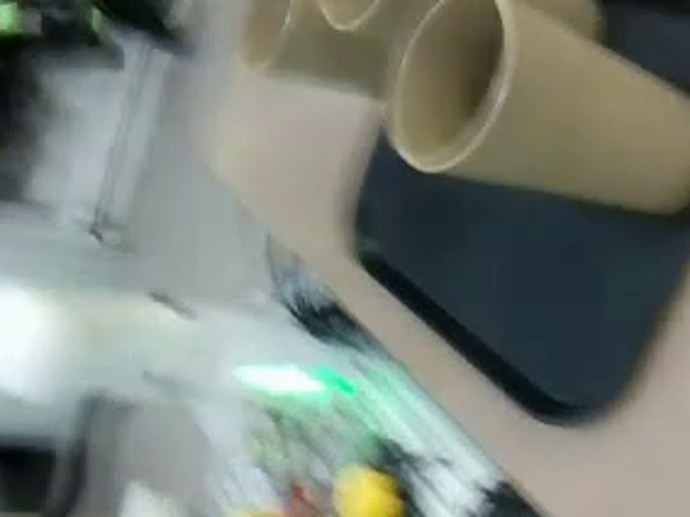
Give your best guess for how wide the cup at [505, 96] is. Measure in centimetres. 7.5
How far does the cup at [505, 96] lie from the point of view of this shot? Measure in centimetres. 35.0
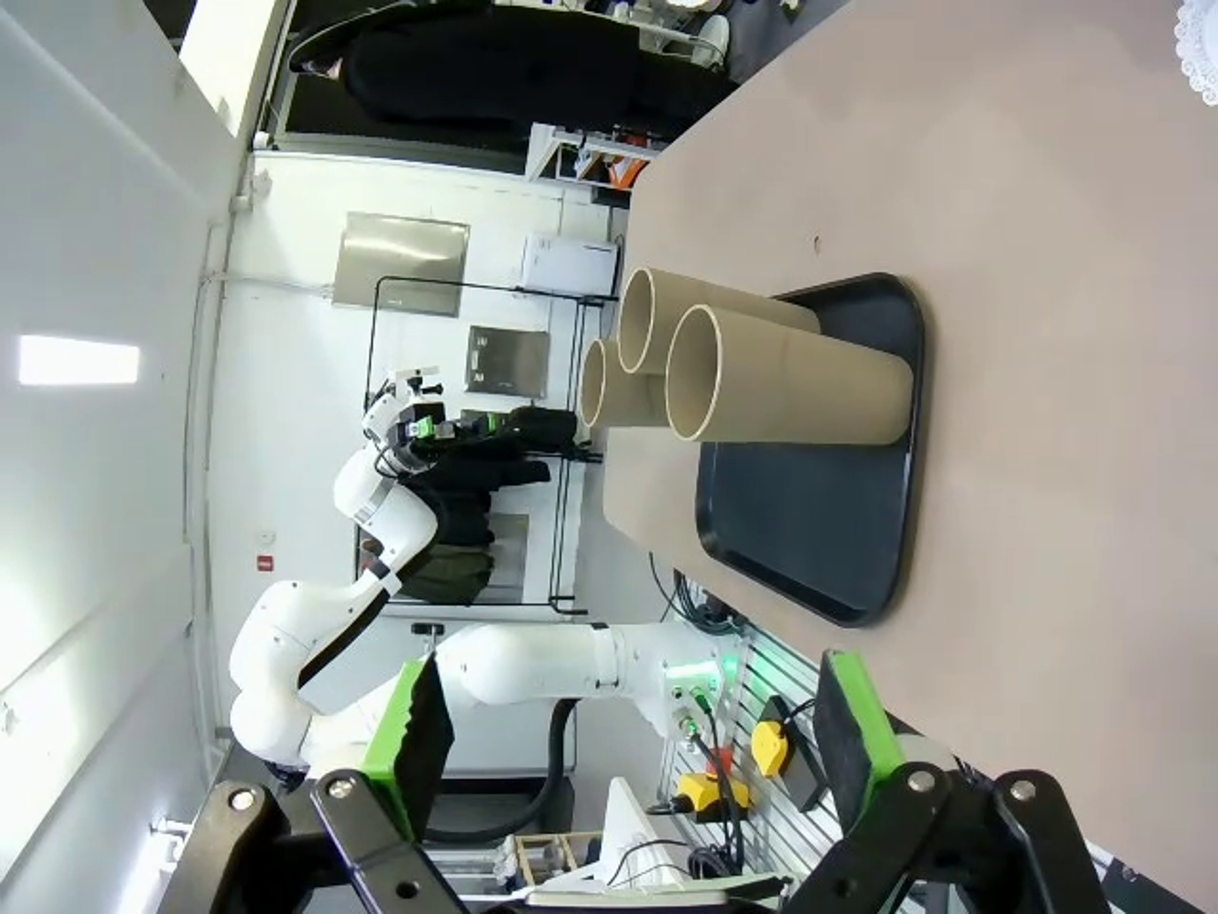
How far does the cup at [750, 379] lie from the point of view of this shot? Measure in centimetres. 39.3
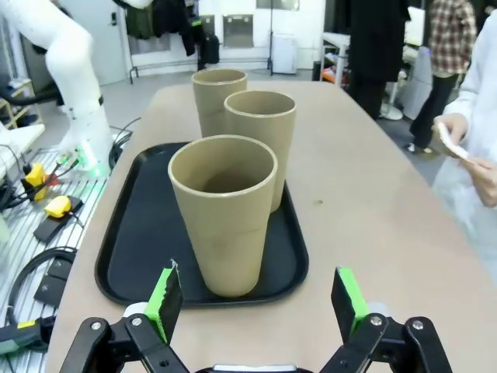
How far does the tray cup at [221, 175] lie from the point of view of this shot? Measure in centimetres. 27.2
